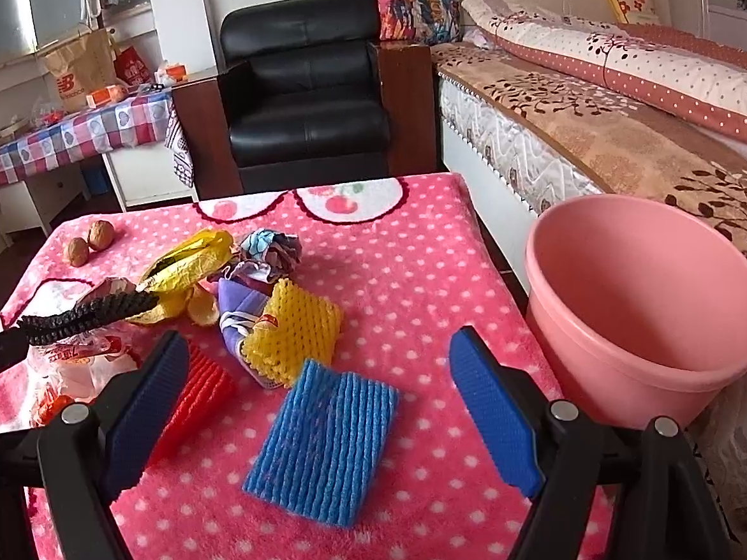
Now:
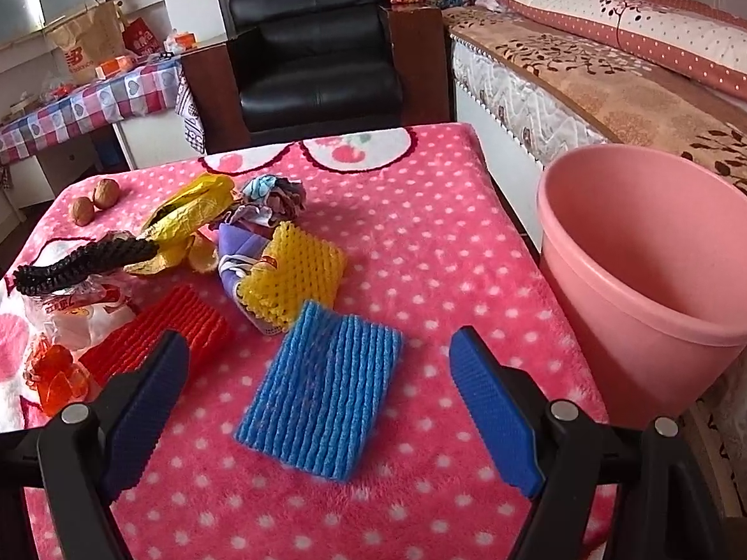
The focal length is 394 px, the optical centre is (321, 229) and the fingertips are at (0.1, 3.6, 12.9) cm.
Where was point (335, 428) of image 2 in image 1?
[337, 479]
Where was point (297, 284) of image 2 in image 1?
[297, 342]
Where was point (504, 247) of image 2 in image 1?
[493, 303]
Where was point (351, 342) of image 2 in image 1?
[349, 398]
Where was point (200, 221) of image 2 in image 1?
[200, 275]
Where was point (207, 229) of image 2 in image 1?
[206, 281]
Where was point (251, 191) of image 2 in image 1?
[249, 245]
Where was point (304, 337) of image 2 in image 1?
[306, 394]
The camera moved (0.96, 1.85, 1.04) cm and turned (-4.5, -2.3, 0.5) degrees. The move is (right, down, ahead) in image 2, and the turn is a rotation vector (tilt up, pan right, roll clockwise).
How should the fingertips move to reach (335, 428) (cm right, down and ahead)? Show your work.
Match in image 1: (337, 479)
Lens distortion: too large to triangulate
Estimated depth: about 16.4 cm
Right of the camera: about 0.6 cm
Down from the camera: about 9.1 cm
From the fingertips = (right, down, depth) - fingertips = (0.6, 9.1, 16.4) - (0.1, 3.6, 12.9) = (0.5, 5.5, 3.5) cm
Would closing now pinch that exact spot? no
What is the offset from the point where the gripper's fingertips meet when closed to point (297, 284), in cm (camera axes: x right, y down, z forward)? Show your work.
Match in image 1: (297, 342)
Lens distortion: too large to triangulate
Estimated depth: about 23.2 cm
Right of the camera = (x - centre x) * depth / focal length = (297 - 321) * 23.2 / 394 = -1.4 cm
Down from the camera = (y - centre y) * depth / focal length = (284 - 229) * 23.2 / 394 = 3.2 cm
From the fingertips = (right, down, depth) - fingertips = (-1.4, 3.2, 23.2) - (0.1, 3.6, 12.9) = (-1.5, -0.4, 10.3) cm
Would closing now pinch that exact spot? no
